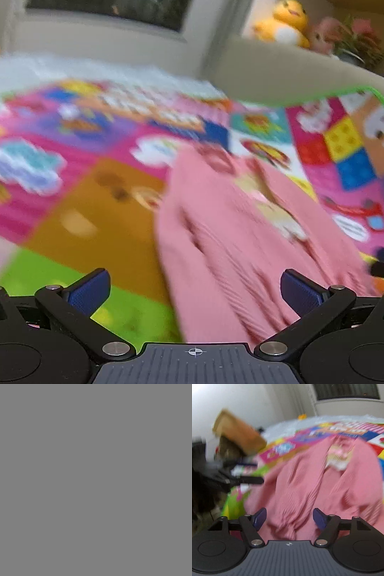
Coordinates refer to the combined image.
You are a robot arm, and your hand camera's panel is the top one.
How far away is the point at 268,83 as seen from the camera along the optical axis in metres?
0.94

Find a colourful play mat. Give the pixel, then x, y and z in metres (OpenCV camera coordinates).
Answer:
(94,206), at (-0.105, 0.015, 0.273)

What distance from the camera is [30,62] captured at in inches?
35.08

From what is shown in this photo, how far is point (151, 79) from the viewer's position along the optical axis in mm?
1012

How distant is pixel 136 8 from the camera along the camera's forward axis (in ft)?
6.03

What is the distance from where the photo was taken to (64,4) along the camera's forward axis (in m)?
1.61

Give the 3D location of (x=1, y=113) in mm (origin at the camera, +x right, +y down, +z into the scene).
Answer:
(-382, -163, 418)

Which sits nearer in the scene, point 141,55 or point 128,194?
point 128,194

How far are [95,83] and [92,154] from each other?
0.49m

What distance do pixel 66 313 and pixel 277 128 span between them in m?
0.80

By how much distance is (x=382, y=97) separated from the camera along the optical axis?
0.49m

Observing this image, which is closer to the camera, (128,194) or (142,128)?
(128,194)

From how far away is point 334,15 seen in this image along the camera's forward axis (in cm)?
124.2

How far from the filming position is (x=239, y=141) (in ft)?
2.08

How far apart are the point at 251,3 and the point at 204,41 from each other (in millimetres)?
819

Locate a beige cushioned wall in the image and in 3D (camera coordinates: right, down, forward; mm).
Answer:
(301, 74), at (362, -397, 778)

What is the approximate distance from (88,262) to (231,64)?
1.27m

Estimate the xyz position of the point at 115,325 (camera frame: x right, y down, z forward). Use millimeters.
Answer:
(-57, 98, 173)

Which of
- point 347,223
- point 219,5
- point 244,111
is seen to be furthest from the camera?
point 219,5

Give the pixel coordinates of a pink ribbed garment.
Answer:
(251, 235)
